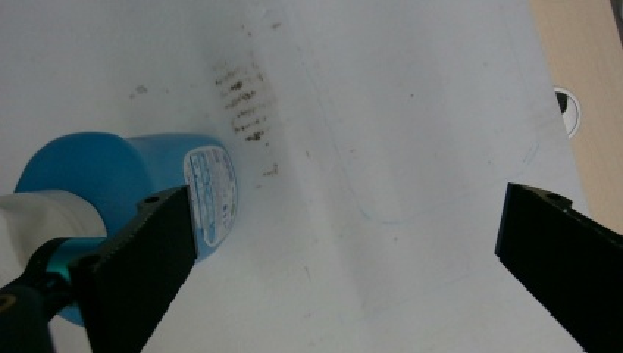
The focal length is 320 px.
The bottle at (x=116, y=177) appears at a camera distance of twelve centimetres.
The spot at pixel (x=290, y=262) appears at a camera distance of twenty-eight centimetres.
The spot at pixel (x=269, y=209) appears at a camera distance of twenty-eight centimetres.
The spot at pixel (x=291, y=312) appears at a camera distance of twenty-nine centimetres.
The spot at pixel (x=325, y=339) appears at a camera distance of twenty-nine centimetres.
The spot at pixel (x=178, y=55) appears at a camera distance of twenty-six centimetres.
